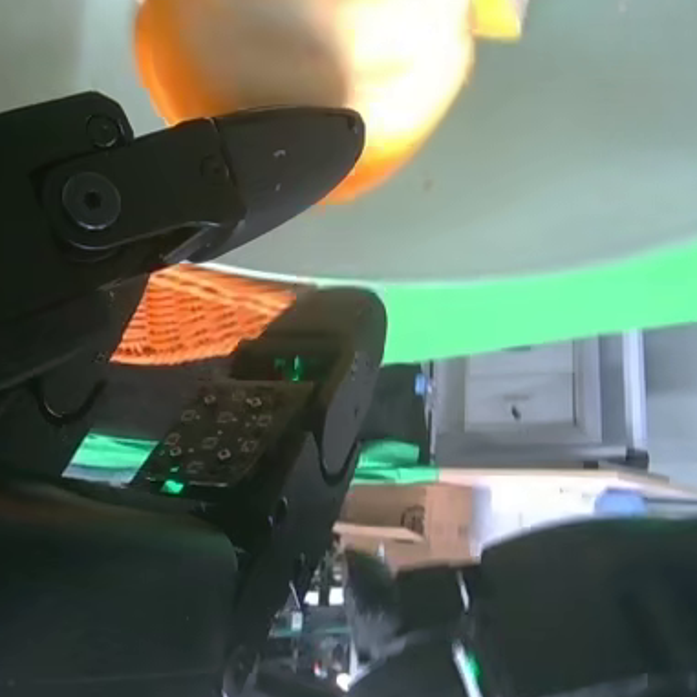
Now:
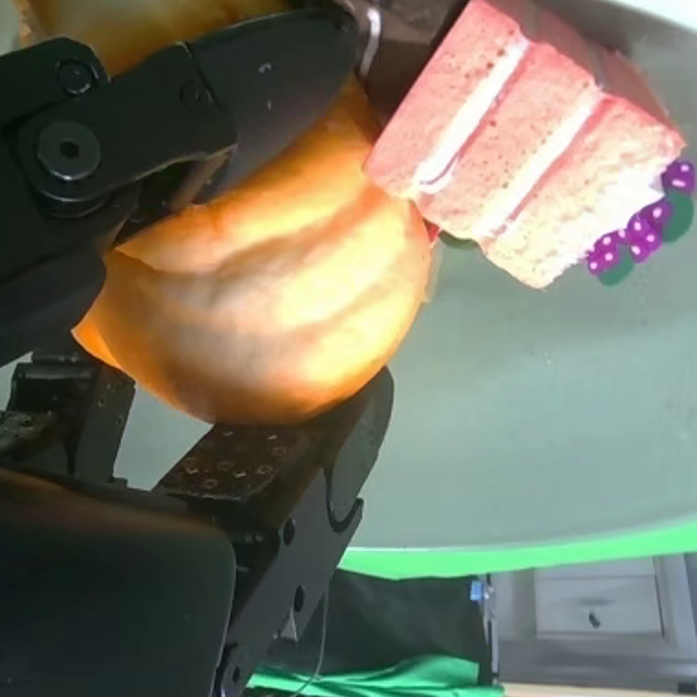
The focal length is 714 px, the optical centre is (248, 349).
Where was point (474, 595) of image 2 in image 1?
[418, 388]
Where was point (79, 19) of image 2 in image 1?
out of view
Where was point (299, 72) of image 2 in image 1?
moved
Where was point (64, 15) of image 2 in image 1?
out of view
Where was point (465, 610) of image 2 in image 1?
[410, 400]
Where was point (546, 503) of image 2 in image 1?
[601, 226]
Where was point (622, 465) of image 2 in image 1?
[679, 185]
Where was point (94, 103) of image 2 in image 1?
on the gripper
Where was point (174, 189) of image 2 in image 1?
on the gripper
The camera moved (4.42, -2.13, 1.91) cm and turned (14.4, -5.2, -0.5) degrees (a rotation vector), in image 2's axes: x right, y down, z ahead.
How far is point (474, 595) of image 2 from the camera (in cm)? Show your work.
Same point in image 1: (418, 388)
Lens distortion: small
Corrected for the turn = (418, 388) rotated by (-14.4, 5.2, 0.5) degrees = (497, 580)
Shift in x = 497 - 474 = 23 px
Pixels from centre = 497 - 248 = 249 px
Depth = (focal length × move right - pixels from centre × move ahead) / shift = (714 × 4.42 - 249 × 1.91) / 23 = (3155.88 - 475.59) / 23 = 2680.29 / 23 = 116.5 cm
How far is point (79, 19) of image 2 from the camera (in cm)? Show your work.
Same point in image 1: out of view, so can't triangulate
Depth by eye ≈ 10.0 cm
